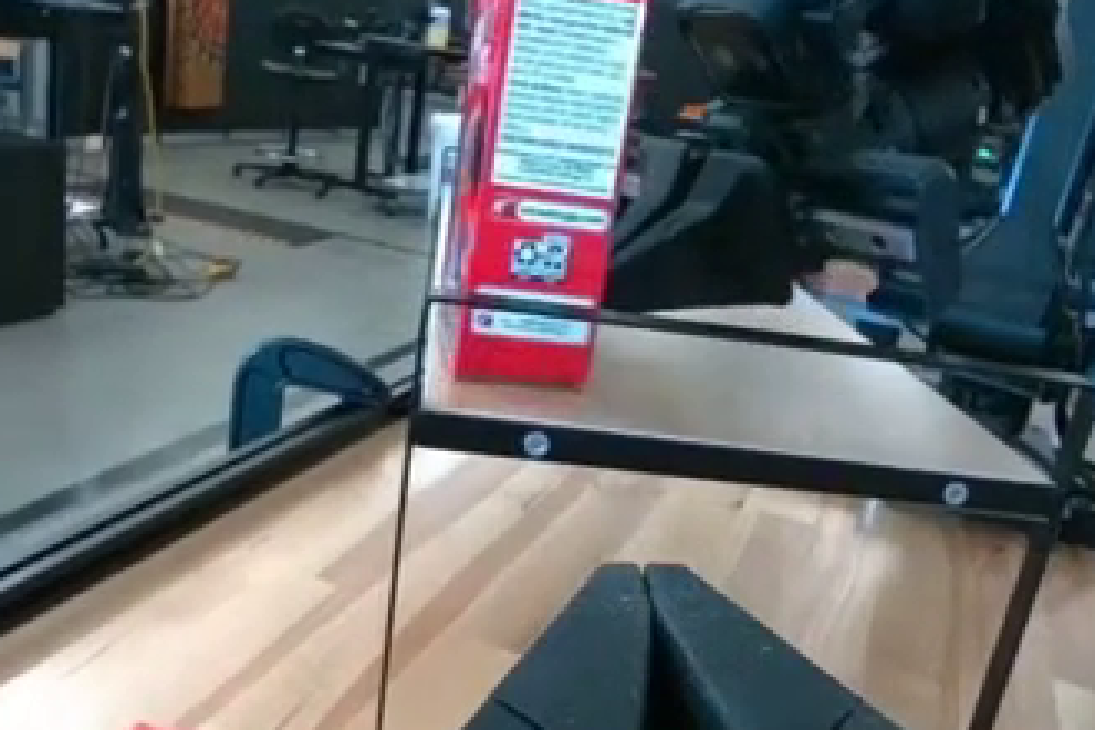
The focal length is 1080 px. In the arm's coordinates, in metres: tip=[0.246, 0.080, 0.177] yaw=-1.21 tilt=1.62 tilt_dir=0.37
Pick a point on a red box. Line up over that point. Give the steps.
Red box: at (559, 18)
Spot straight below the gripper: below the image
Error right in the image ≈ -0.020 m
Error up in the image ≈ 0.218 m
Image right, in the arm's axes = (cos(yaw), sin(yaw)) = (cos(-1.21), sin(-1.21)) = (0.353, -0.936)
Image up, in the arm's axes = (-sin(yaw), cos(yaw)) = (0.936, 0.353)
Move = error right × image right + error up × image up = -0.020 × (0.353, -0.936) + 0.218 × (0.936, 0.353) = (0.197, 0.096) m
New position = tip + move = (0.246, 0.080) + (0.197, 0.096) = (0.443, 0.176) m
Length of the move = √(0.197² + 0.096²) = 0.219 m
Lined up before moving (within 0.02 m)? 0.219 ≥ 0.02, so no
